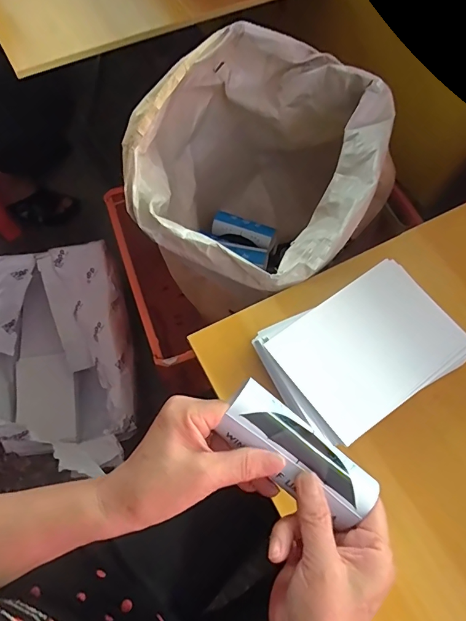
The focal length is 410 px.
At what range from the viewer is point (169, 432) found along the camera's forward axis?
276 millimetres

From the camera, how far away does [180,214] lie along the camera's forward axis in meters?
0.724

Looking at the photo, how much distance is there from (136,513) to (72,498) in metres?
0.050

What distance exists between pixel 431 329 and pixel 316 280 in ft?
0.439

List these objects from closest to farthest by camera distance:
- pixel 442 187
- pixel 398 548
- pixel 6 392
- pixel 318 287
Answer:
pixel 398 548
pixel 318 287
pixel 442 187
pixel 6 392

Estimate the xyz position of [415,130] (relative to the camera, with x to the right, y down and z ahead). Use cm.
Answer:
(44.8, -44.2, 100.3)

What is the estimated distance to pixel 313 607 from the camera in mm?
245

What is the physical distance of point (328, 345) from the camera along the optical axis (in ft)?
1.349

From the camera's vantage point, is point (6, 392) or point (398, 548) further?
point (6, 392)

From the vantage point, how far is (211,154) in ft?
2.595

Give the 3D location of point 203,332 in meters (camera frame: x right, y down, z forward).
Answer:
(-0.033, 0.024, 0.447)

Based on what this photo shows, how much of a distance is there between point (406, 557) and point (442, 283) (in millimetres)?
293

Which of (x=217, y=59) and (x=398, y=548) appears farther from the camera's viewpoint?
(x=217, y=59)

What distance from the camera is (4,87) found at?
74.2 cm

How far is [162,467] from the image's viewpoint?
0.880 feet

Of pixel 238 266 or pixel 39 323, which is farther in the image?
pixel 39 323

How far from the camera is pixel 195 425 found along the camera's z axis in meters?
0.277

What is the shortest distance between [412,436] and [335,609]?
217 mm

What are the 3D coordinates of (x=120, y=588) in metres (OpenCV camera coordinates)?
(-0.104, 0.256, 0.377)

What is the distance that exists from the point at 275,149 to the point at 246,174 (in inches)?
2.96

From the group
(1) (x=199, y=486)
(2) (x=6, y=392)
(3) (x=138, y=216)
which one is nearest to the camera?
(1) (x=199, y=486)

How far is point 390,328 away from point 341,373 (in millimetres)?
76

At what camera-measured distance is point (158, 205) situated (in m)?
0.554
